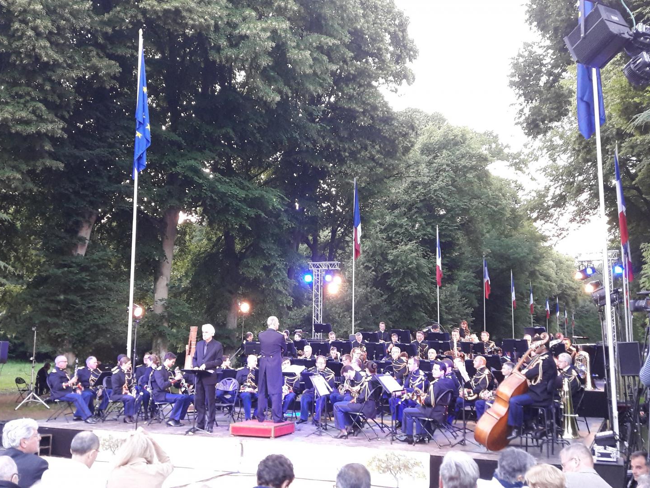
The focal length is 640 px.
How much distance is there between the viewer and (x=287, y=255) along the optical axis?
26.0 meters

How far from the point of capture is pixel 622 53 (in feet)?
57.9

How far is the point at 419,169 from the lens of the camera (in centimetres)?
3913

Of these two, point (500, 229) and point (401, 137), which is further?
point (500, 229)

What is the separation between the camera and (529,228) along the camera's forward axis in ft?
148

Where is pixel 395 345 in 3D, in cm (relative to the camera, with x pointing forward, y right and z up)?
(1733, 189, -272)

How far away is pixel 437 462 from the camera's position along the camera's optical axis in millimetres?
8165

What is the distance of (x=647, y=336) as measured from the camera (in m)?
7.34

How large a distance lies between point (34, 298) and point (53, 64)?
6.49m

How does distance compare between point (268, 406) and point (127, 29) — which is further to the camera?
point (127, 29)

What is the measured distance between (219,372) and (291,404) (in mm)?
1795

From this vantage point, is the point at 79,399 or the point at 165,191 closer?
the point at 79,399

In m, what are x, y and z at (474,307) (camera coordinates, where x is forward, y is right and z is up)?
(43.17, 9.97, -4.25)

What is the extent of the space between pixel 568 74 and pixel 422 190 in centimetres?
1446

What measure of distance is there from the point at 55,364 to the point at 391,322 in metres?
23.1

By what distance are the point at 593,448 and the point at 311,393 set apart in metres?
6.87

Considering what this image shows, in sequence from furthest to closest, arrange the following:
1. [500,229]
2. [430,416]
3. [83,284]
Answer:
[500,229] > [83,284] > [430,416]

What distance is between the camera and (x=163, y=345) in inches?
860

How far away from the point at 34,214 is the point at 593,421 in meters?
16.9

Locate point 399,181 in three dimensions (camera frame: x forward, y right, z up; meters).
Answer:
(36.76, 4.24, 3.57)

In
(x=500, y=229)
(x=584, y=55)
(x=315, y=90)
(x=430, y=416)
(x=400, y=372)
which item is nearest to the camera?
(x=584, y=55)

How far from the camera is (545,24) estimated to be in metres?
23.4

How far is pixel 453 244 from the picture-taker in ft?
131
